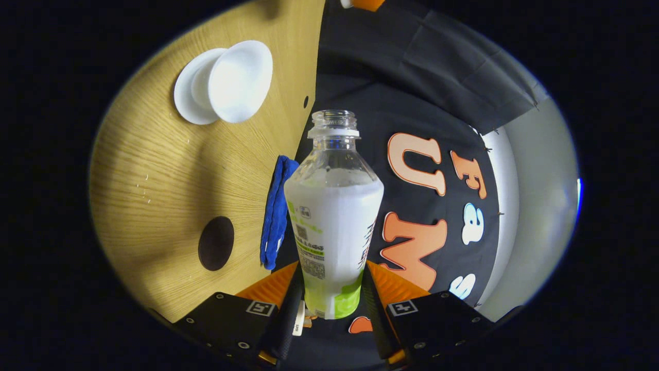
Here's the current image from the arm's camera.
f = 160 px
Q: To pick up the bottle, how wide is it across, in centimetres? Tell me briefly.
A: Somewhere near 5.2 cm.
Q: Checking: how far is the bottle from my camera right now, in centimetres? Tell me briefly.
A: 8.2 cm.
